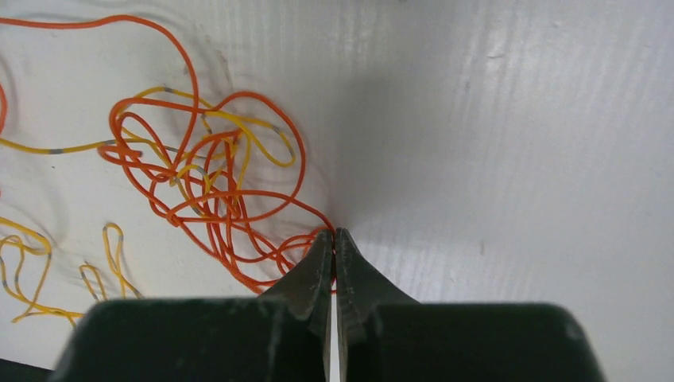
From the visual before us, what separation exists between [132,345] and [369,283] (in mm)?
62

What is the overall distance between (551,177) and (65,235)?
0.809 ft

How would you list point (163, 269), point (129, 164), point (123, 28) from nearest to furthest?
point (123, 28) < point (129, 164) < point (163, 269)

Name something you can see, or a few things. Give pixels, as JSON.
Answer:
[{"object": "orange cable", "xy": [226, 209]}]

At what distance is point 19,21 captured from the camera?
0.141m

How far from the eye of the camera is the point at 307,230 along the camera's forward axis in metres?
0.160

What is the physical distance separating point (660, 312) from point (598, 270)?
3.5 centimetres

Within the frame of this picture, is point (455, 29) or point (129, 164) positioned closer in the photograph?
point (455, 29)

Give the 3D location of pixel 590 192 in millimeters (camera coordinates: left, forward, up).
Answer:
(-99, 128, -2)

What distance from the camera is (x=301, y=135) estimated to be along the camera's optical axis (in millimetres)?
140

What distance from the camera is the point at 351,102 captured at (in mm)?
131

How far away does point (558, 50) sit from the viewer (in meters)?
0.111

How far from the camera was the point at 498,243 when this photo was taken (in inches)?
5.70

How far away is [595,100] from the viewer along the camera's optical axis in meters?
0.115

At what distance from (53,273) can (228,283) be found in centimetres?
11.9

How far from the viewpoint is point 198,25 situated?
128mm

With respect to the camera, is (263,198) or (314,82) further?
(263,198)

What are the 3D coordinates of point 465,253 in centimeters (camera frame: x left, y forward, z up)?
(-5.8, 15.0, -2.8)
